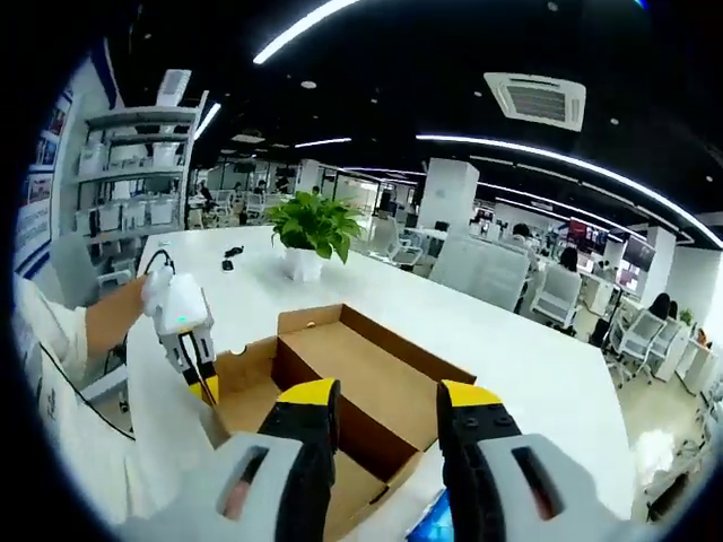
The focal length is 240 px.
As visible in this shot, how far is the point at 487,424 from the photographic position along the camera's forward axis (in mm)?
66

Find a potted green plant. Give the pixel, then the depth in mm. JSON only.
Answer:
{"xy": [311, 232], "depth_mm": 754}

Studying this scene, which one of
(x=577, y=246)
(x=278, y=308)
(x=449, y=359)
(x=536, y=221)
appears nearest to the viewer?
(x=449, y=359)

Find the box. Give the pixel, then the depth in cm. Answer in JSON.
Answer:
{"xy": [362, 384], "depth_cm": 30.9}

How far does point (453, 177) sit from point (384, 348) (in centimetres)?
555.9

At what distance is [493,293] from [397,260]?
2167 millimetres

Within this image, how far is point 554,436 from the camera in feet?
0.96

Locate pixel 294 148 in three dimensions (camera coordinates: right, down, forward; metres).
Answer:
(-2.213, -3.261, 5.185)

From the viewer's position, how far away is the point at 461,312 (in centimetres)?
83.8

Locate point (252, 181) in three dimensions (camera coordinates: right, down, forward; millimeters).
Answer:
(-3220, -2373, 5013)

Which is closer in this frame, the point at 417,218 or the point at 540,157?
the point at 540,157

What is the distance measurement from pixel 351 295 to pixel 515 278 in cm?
73.0

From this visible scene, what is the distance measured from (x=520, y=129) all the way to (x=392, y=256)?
262.5cm

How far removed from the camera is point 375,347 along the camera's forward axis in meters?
0.42

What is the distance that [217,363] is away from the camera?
0.28 metres

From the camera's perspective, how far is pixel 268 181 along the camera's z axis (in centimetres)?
517.0

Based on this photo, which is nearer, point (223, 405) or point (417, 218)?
point (223, 405)

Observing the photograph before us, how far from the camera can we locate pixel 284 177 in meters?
5.28

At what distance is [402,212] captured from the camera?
17.942 ft
